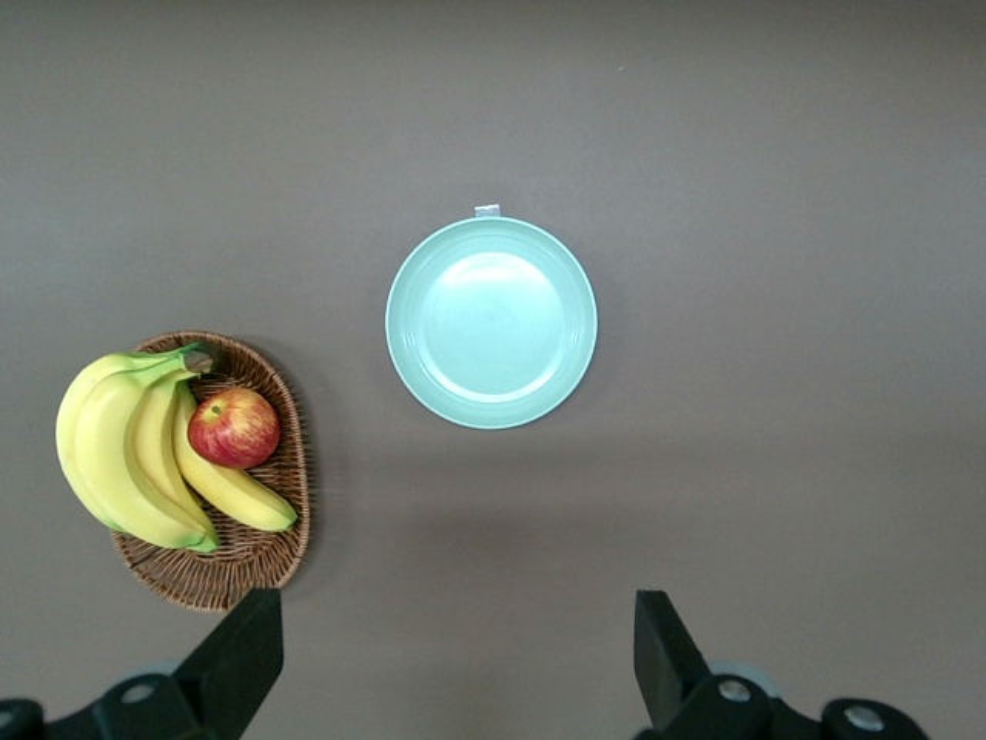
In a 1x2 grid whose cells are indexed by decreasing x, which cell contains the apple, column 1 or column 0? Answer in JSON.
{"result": "column 1"}
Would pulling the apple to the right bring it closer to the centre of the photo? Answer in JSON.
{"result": "yes"}
